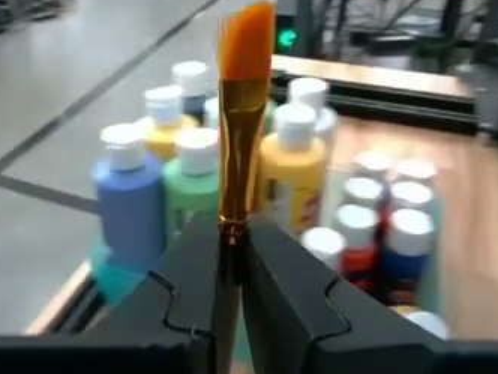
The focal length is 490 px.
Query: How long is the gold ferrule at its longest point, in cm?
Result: 3.0 centimetres
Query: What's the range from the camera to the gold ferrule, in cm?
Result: 9.3 centimetres
